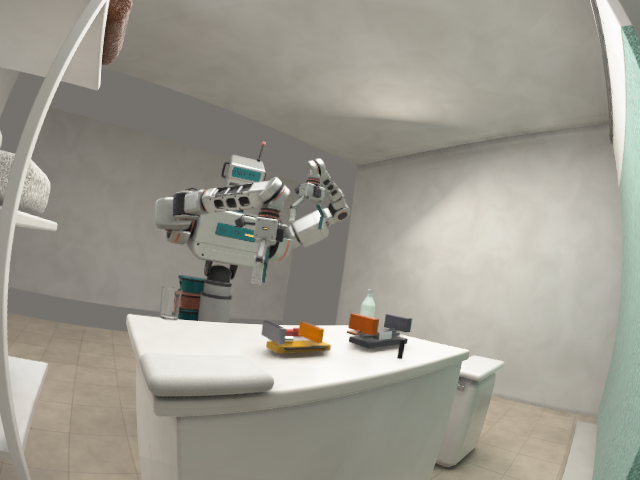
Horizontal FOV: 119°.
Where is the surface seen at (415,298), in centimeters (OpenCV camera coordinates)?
(105.9, 64.8, 325.0)

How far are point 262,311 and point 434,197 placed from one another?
11.494ft

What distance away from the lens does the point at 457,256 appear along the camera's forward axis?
2.95 meters

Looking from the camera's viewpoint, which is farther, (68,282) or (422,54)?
(68,282)

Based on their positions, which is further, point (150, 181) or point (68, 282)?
point (150, 181)

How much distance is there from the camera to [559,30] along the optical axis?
117.2 centimetres

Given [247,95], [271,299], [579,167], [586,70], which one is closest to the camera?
[586,70]

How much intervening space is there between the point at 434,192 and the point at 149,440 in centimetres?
339.0

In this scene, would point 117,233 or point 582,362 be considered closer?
point 582,362

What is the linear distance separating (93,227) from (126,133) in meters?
1.46

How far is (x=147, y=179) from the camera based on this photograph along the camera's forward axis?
3996mm

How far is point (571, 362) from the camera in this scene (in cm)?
183.0

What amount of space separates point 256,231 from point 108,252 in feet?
13.13

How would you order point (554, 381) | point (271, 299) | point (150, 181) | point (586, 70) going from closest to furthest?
point (586, 70), point (554, 381), point (150, 181), point (271, 299)

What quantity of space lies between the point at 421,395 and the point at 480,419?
2.977ft

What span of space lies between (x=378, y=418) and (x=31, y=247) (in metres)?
4.65

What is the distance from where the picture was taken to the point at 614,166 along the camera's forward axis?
5.747 ft

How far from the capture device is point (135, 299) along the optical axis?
12.747 ft

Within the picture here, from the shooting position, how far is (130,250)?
385.4 centimetres

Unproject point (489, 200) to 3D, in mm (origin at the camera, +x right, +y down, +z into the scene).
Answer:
(1709, -398, 2755)

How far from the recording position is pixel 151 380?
36.3cm

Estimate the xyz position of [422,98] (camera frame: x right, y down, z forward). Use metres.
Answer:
(0.905, -1.250, 2.412)

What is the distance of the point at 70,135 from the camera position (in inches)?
125.18
